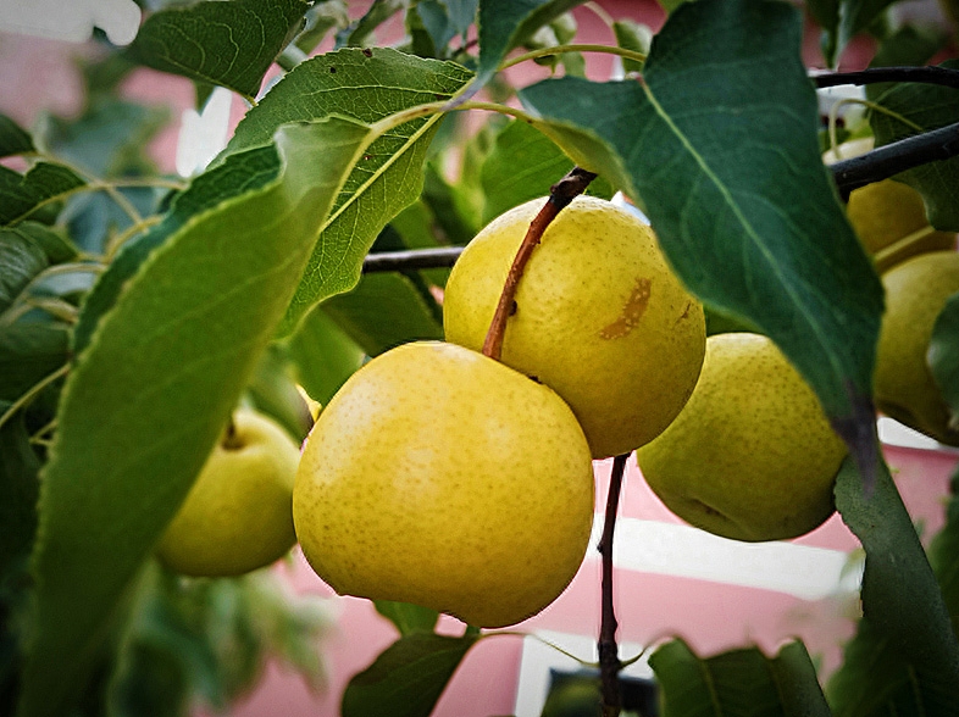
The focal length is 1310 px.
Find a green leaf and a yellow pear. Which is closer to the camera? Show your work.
Green leaf: at (377, 166), depth ≈ 32.4 cm
Yellow pear: at (447, 485), depth ≈ 27.9 cm
Compare the depths: 27.9 < 32.4
Answer: yellow pear
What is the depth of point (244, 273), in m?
0.24
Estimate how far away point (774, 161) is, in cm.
25.5
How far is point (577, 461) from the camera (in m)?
0.29
